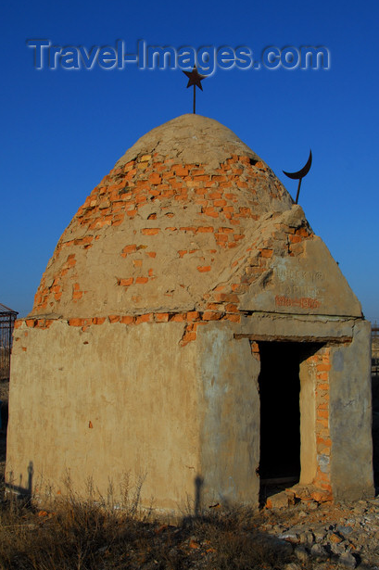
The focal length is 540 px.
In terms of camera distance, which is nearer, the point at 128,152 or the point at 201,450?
the point at 201,450

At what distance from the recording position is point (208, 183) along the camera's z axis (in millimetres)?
6456

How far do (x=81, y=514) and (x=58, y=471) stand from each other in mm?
1286

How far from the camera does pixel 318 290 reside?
6092 millimetres

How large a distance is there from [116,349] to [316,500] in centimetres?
274

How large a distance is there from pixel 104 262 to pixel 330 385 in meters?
2.95

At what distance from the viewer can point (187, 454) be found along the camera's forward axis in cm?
515

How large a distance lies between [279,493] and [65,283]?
3.51m

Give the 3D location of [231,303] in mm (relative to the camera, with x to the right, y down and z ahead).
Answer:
(424, 188, 5438)

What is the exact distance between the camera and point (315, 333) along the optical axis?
5.96 meters

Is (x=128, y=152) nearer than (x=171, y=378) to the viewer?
No

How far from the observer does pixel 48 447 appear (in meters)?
6.28

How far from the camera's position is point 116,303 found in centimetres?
599

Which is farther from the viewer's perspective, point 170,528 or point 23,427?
point 23,427

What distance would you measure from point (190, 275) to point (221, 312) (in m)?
0.67

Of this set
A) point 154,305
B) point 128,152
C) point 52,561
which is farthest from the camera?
point 128,152

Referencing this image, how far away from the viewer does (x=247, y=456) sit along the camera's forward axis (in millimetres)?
5350

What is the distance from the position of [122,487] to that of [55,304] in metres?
2.38

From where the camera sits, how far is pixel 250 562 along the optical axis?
4175 mm

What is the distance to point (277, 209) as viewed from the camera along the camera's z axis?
6817mm

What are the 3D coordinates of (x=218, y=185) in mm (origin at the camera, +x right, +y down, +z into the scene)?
(347, -1198, 6460)

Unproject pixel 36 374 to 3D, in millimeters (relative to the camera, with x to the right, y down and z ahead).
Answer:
(-1871, 1099, 6545)

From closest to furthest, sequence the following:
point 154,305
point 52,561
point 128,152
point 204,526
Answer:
point 52,561 < point 204,526 < point 154,305 < point 128,152
